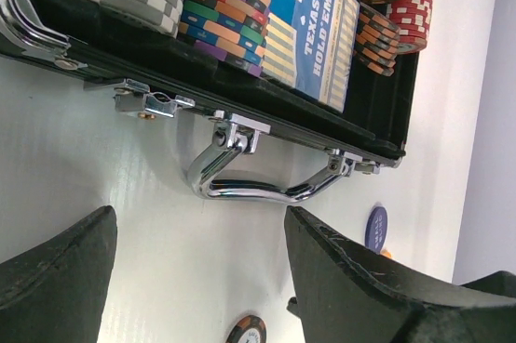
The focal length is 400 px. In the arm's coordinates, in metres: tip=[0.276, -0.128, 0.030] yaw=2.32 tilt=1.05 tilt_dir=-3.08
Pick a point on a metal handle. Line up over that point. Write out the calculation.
Metal handle: at (235, 138)
Spot straight below the gripper: (149, 203)
Gap right in the image ~ 0.018 m
Gap up in the image ~ 0.028 m
Image right, in the arm's axes = (cos(yaw), sin(yaw)) = (cos(2.32), sin(2.32)) = (-0.681, 0.732)
Image up, in the arm's axes = (-sin(yaw), cos(yaw)) = (-0.732, -0.681)
Move = gap right * image right + gap up * image up = 0.018 * (-0.681, 0.732) + 0.028 * (-0.732, -0.681) = (-0.033, -0.006) m
Goal = tip + move = (0.276, -0.128) + (-0.033, -0.006) = (0.243, -0.134) m
Length of the move = sqrt((-0.033)**2 + (-0.006)**2) = 0.034 m
Lined up before moving (within 0.02 m)? 0.034 >= 0.02, so no
